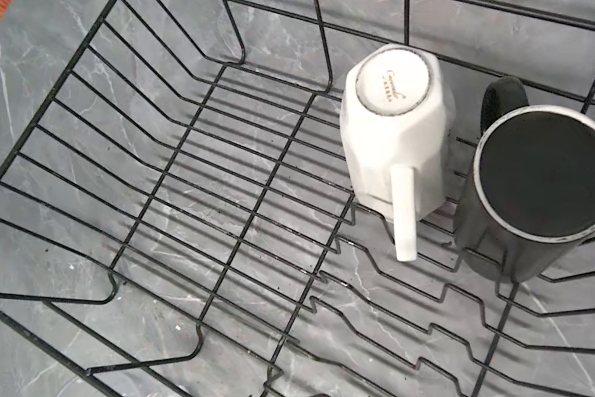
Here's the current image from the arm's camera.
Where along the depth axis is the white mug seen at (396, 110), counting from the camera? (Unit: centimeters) 25.3 centimeters
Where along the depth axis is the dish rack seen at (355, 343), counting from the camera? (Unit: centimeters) 35.7 centimeters
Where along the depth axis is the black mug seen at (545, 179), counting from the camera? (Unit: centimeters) 23.9 centimeters
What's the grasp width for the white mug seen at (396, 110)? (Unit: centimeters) 6.5 centimeters
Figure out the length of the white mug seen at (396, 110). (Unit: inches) 4.4 inches
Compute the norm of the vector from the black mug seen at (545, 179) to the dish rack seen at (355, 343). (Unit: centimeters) 18.9 centimeters
